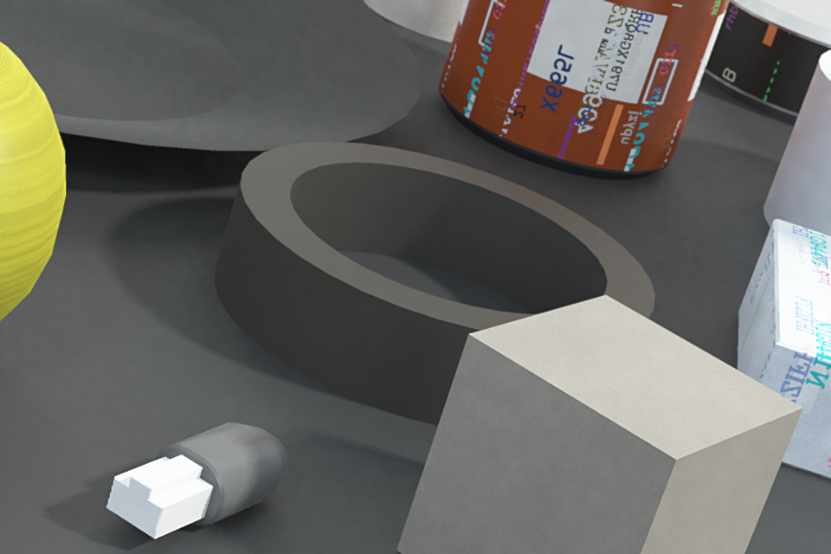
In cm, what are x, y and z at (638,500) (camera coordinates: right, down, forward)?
(3.9, 3.9, 40.1)

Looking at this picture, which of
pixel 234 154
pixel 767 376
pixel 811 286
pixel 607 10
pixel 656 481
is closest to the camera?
pixel 656 481

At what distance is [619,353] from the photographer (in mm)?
430

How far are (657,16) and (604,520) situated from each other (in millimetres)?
266

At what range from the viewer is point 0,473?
41.9 cm

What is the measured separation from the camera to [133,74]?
2.035 feet

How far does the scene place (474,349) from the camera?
16.44 inches

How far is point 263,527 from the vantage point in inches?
16.89

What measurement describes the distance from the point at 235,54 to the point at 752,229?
0.520ft

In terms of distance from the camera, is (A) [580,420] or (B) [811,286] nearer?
(A) [580,420]

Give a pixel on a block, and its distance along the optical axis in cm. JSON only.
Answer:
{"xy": [596, 443], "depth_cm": 40.5}

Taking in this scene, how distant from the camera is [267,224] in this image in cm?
49.9

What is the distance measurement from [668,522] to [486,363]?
4.4cm

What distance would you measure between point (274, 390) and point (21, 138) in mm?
91

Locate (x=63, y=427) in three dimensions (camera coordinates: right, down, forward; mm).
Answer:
(-68, 29, 441)

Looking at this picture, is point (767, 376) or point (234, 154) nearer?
point (767, 376)

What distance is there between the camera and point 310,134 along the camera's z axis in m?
0.581

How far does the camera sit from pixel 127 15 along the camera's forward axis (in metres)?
0.665
